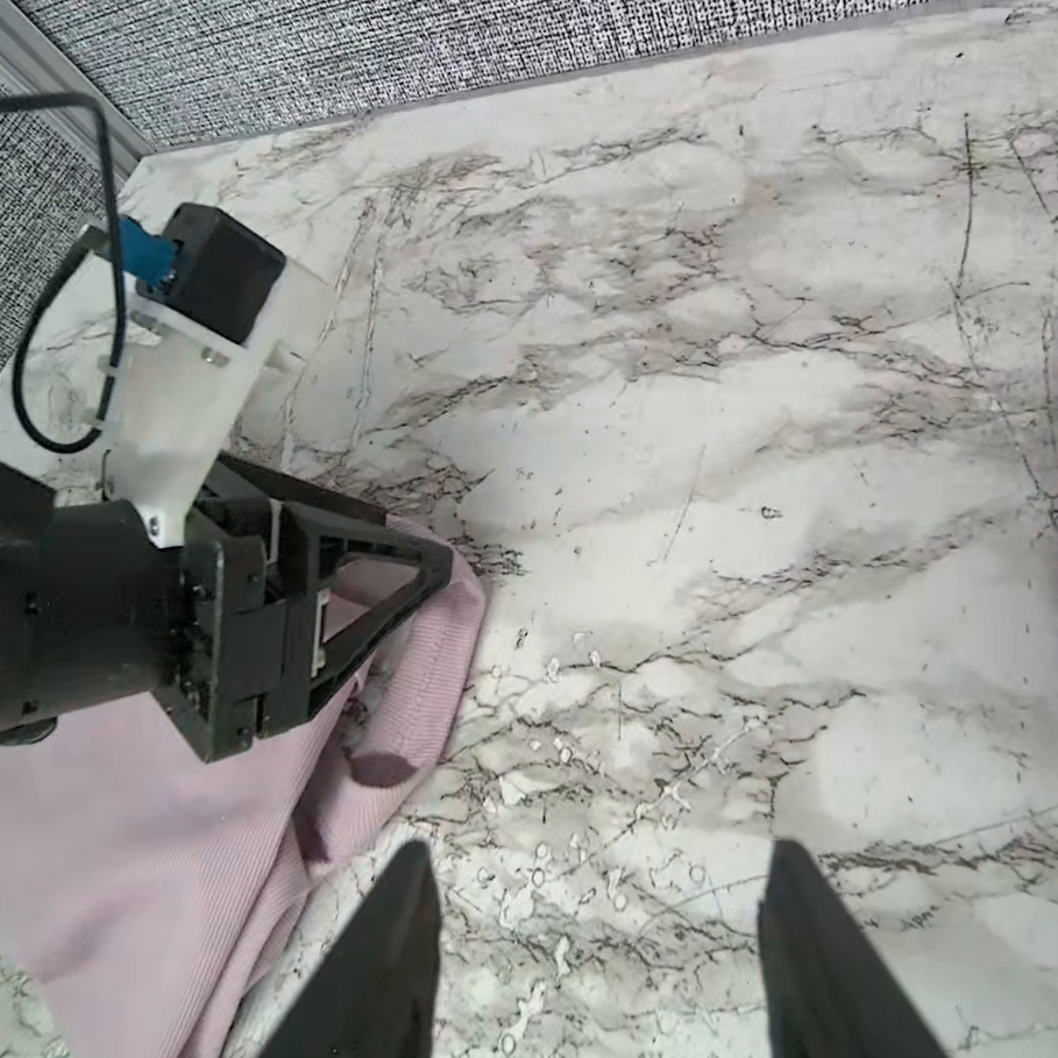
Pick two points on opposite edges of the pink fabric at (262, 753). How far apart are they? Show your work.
Physical size ≈ 26.6 cm
Endpoints: (9, 957), (476, 581)
Size in pixels = √((476 - 9)² + (957 - 581)²) = 600 px
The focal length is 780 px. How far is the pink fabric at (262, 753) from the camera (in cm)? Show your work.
Depth = focal length × physical size / size in pixels = 780 × 26.6 / 600 = 34.6 cm
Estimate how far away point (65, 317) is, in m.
0.633
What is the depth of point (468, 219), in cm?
49.0
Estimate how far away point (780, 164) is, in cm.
40.7
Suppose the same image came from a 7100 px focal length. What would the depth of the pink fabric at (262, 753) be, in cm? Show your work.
Depth = focal length × physical size / size in pixels = 7100 × 26.6 / 600 = 314.8 cm
